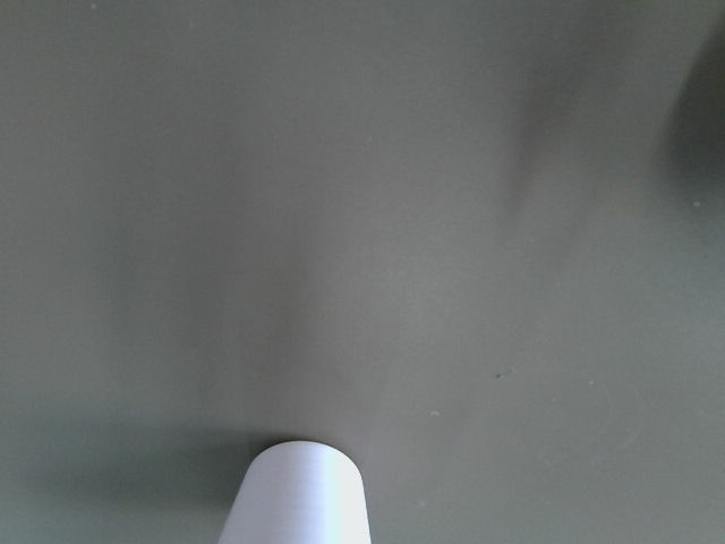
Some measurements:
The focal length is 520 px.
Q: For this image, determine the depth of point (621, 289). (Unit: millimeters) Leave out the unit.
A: 209
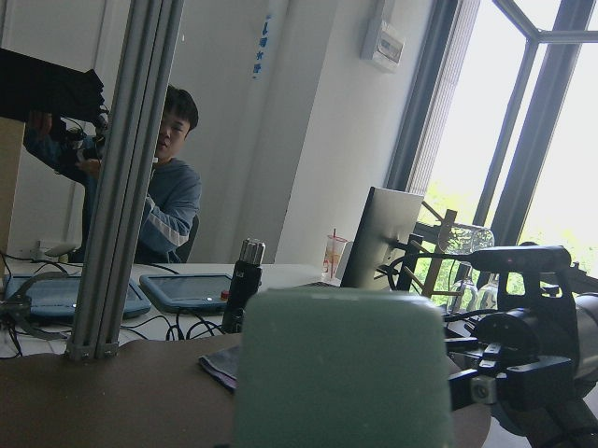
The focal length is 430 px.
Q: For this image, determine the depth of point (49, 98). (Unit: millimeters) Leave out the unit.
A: 1056
